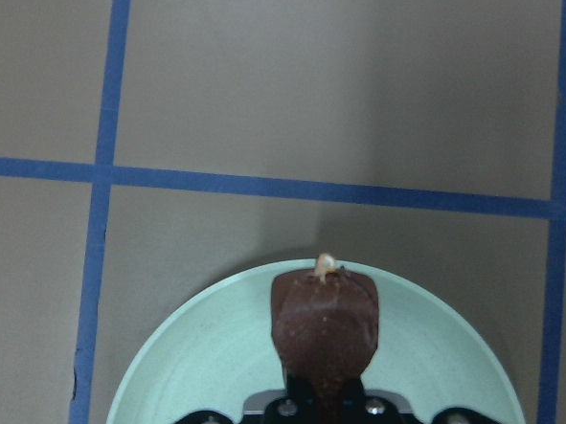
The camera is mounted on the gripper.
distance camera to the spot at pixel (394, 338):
224 millimetres
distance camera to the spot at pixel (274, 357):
225 millimetres
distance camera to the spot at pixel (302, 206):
233 millimetres
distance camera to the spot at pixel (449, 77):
235 millimetres
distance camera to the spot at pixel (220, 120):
236 millimetres
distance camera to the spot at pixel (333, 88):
236 millimetres
